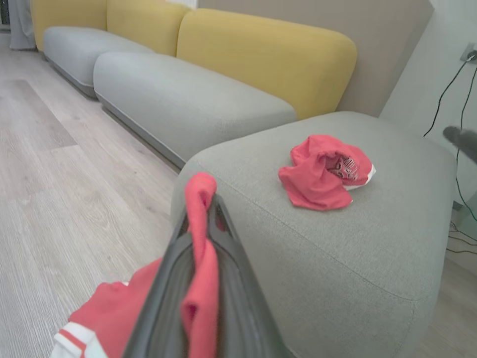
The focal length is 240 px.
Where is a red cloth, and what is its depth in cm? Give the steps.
Location: (331, 167)
Endpoints: (292, 149), (350, 195)
Size in the image = √((350 − 292)² + (195 − 149)²) = 74 px
Physical size ≈ 14.7 cm
Depth = focal length × physical size ÷ size in the image = 240 × 14.7 ÷ 74 = 47.7 cm
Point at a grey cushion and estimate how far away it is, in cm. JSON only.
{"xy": [346, 262], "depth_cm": 38.6}
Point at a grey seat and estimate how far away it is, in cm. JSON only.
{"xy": [75, 45], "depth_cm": 162.8}
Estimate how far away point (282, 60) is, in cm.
120.7
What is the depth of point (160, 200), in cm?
93.5
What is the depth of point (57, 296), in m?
0.58
